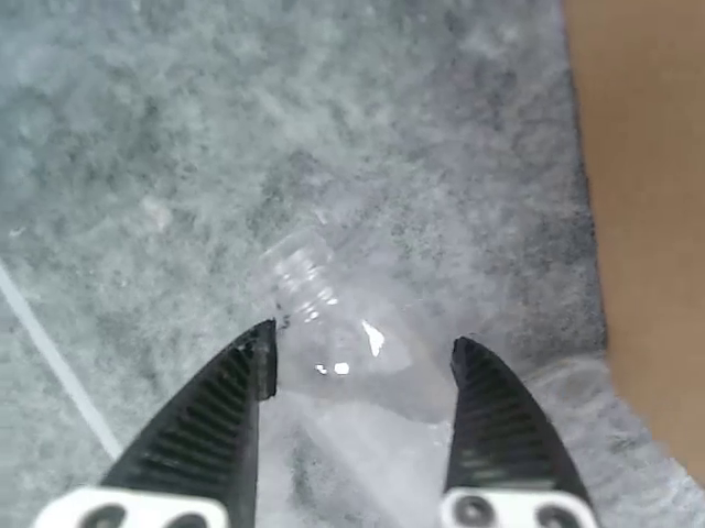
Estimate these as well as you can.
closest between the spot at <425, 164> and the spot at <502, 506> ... the spot at <502, 506>
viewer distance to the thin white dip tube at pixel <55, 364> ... 14.5 cm
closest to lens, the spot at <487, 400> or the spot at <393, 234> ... the spot at <487, 400>
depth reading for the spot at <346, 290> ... 13.8 cm
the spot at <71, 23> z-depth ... 11.4 cm
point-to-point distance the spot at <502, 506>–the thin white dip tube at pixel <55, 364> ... 12.9 cm
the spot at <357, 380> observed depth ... 14.3 cm
